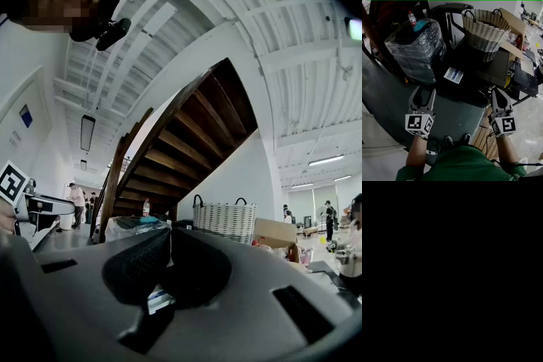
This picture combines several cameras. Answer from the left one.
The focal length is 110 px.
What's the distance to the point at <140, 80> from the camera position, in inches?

37.3 inches.

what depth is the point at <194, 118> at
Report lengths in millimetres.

1157 millimetres.

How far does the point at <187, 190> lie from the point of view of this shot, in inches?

83.6 inches.

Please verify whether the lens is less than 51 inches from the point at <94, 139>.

No.

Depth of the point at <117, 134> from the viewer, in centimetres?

166.5 centimetres.

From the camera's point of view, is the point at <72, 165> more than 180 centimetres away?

Yes.

